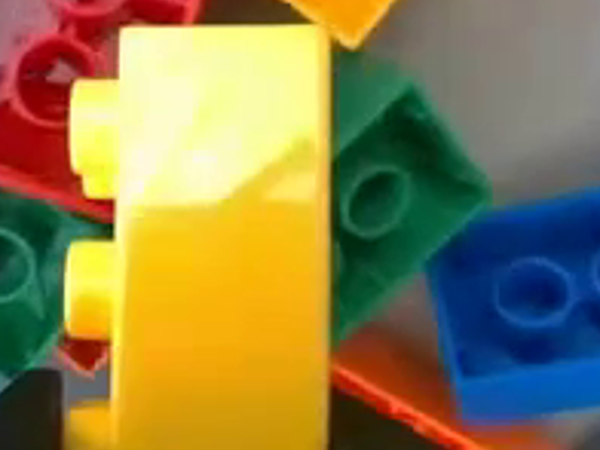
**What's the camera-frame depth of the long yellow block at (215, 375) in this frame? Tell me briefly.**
The long yellow block at (215, 375) sits about 8.6 centimetres away.

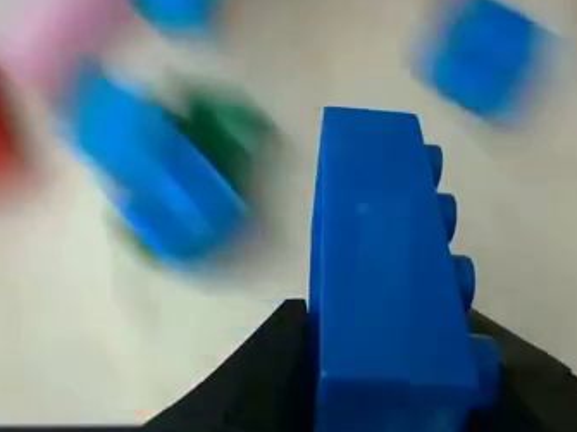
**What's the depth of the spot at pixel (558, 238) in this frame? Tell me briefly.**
The spot at pixel (558, 238) sits about 19.4 centimetres away.

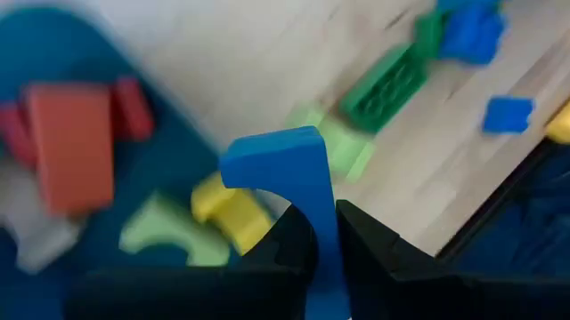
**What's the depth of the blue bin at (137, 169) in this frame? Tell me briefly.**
The blue bin at (137, 169) sits about 18.2 centimetres away.

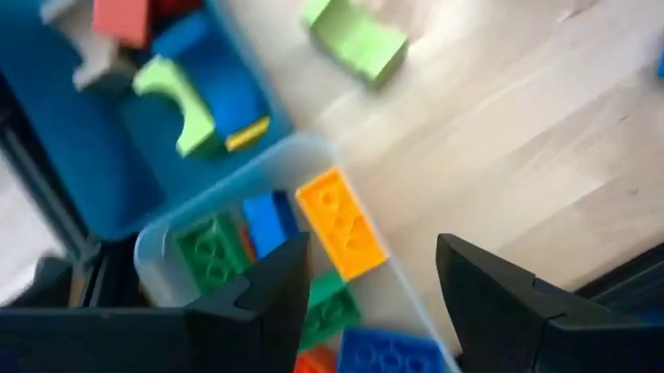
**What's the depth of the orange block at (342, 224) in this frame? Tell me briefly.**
The orange block at (342, 224) sits about 20.3 centimetres away.

